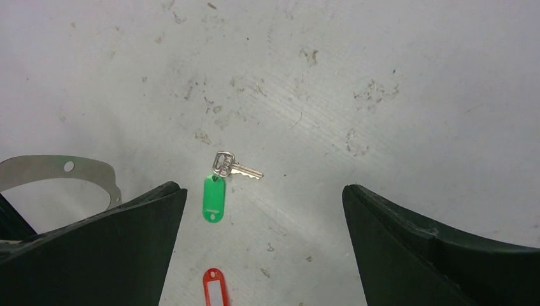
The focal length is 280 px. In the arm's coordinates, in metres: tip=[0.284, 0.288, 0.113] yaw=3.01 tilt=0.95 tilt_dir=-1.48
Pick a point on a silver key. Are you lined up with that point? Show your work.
Silver key: at (225, 166)
Where the gripper would land if lowered straight down: (299, 177)
Gap right in the picture ≈ -0.074 m
Gap up in the picture ≈ 0.011 m
Picture right, in the arm's axes = (cos(yaw), sin(yaw)) = (cos(3.01), sin(3.01)) = (-0.991, 0.131)
Picture up, in the arm's axes = (-sin(yaw), cos(yaw)) = (-0.131, -0.991)
Move = gap right * picture right + gap up * picture up = -0.074 * (-0.991, 0.131) + 0.011 * (-0.131, -0.991) = (0.072, -0.021) m
New position = tip + move = (0.284, 0.288) + (0.072, -0.021) = (0.356, 0.267) m
Distance to move = sqrt(0.072^2 + (-0.021)^2) = 0.075 m
Lined up (within 0.02 m)? 0.075 >= 0.02, so no
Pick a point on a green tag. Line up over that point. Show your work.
Green tag: at (214, 183)
Where the gripper would land if lowered straight down: (299, 177)
Gap right in the picture ≈ -0.086 m
Gap up in the picture ≈ -0.006 m
Picture right, in the arm's axes = (cos(yaw), sin(yaw)) = (cos(3.01), sin(3.01)) = (-0.991, 0.131)
Picture up, in the arm's axes = (-sin(yaw), cos(yaw)) = (-0.131, -0.991)
Move = gap right * picture right + gap up * picture up = -0.086 * (-0.991, 0.131) + (-0.006) * (-0.131, -0.991) = (0.086, -0.005) m
New position = tip + move = (0.284, 0.288) + (0.086, -0.005) = (0.370, 0.283) m
Distance to move = sqrt(0.086^2 + (-0.005)^2) = 0.086 m
Lined up already (within 0.02 m)? 0.086 >= 0.02, so no
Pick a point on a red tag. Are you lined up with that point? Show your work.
Red tag: at (214, 273)
Where the gripper would land if lowered straight down: (299, 177)
Gap right in the picture ≈ -0.084 m
Gap up in the picture ≈ -0.096 m
Picture right, in the arm's axes = (cos(yaw), sin(yaw)) = (cos(3.01), sin(3.01)) = (-0.991, 0.131)
Picture up, in the arm's axes = (-sin(yaw), cos(yaw)) = (-0.131, -0.991)
Move = gap right * picture right + gap up * picture up = -0.084 * (-0.991, 0.131) + (-0.096) * (-0.131, -0.991) = (0.096, 0.084) m
New position = tip + move = (0.284, 0.288) + (0.096, 0.084) = (0.380, 0.372) m
Distance to move = sqrt(0.096^2 + 0.084^2) = 0.128 m
Lined up (within 0.02 m)? 0.128 >= 0.02, so no
